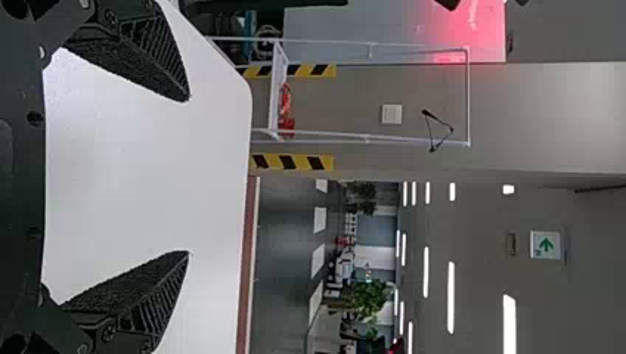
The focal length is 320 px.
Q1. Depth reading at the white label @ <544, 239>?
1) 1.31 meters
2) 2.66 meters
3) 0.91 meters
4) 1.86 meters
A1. 2) 2.66 meters

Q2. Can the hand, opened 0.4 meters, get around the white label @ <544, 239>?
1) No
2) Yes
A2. 2) Yes

